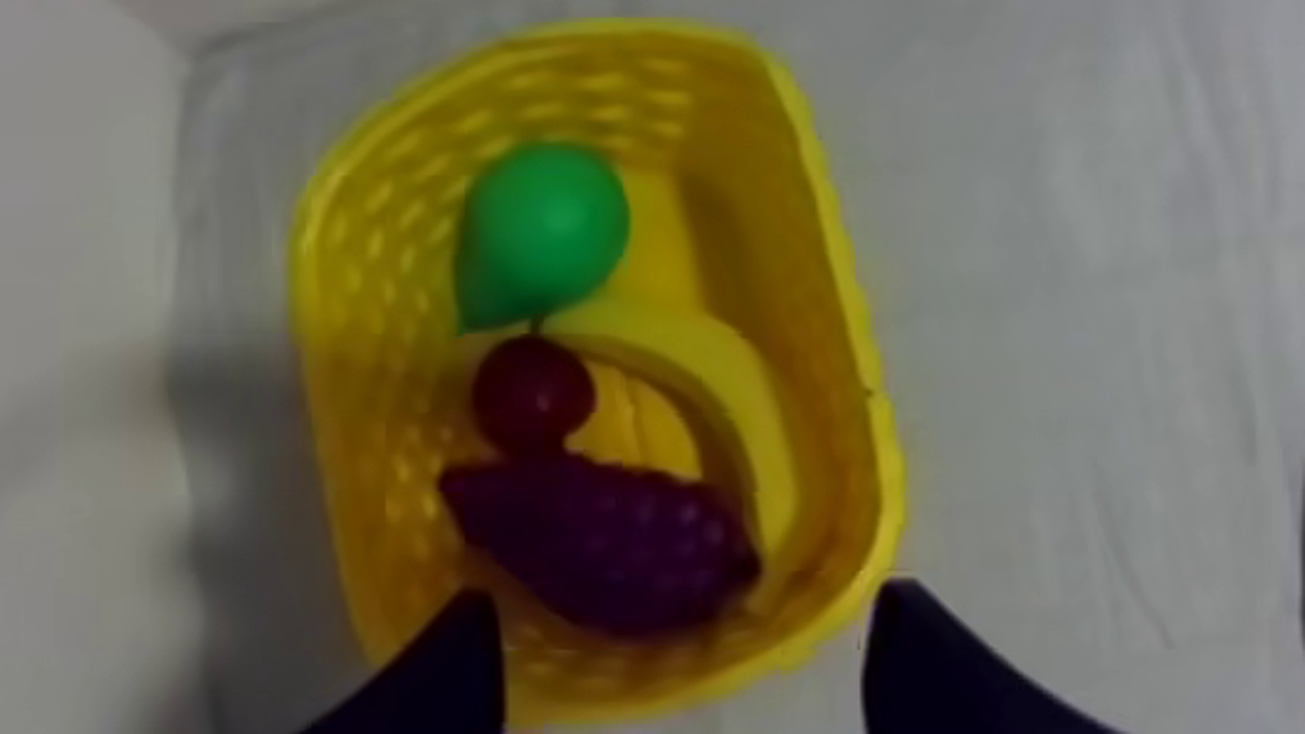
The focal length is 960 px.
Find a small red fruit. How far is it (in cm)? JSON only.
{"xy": [532, 389], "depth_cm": 37.7}
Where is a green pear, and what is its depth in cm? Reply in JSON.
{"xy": [544, 231], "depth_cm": 37.7}
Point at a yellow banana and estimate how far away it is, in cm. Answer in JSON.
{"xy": [700, 389], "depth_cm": 38.3}
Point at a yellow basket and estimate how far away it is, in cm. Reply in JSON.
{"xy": [362, 500], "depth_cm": 32.3}
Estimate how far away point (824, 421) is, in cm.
34.3
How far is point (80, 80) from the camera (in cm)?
40.4
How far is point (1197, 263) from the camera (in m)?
0.384
